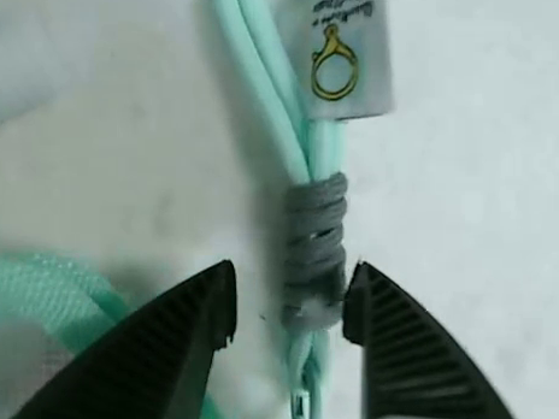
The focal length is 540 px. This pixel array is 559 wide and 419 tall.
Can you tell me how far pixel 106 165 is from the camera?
149 millimetres

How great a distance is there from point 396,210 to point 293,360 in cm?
5.4

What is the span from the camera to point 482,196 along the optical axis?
6.64 inches

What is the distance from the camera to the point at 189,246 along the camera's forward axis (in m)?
0.155

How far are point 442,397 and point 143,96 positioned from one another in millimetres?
106

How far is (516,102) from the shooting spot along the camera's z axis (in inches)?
6.58

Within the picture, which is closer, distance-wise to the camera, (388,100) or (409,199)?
(388,100)

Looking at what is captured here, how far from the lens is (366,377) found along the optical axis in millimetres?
96

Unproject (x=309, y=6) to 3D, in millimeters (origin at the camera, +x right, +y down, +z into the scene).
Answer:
(8, -57, 152)

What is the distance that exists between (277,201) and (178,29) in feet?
0.182

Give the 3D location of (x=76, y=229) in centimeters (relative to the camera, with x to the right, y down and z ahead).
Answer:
(-5.6, 0.6, 14.9)

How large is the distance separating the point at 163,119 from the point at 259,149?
0.093 feet

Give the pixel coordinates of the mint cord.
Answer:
(257, 51)

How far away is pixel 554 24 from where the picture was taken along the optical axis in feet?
0.546

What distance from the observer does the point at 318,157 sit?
143 millimetres

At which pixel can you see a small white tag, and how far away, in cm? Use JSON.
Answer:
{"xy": [348, 43], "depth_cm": 13.2}

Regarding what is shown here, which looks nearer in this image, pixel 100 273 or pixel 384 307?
pixel 384 307

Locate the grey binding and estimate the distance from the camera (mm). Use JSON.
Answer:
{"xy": [317, 225], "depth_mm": 138}

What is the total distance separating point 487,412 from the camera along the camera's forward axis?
0.281 feet

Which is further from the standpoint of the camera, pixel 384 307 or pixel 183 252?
pixel 183 252
